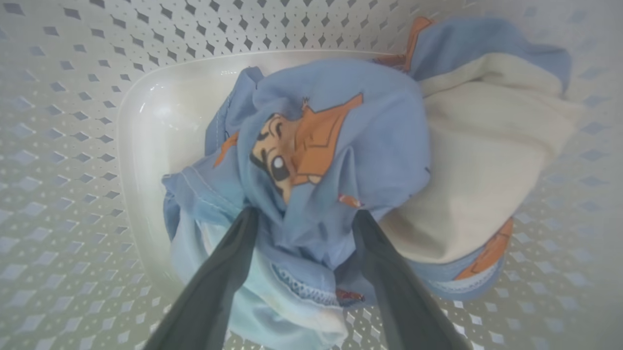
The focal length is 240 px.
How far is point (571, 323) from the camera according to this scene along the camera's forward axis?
122 mm

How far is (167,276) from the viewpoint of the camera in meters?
0.162

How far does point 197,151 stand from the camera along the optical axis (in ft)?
0.569

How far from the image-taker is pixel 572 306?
0.123 metres
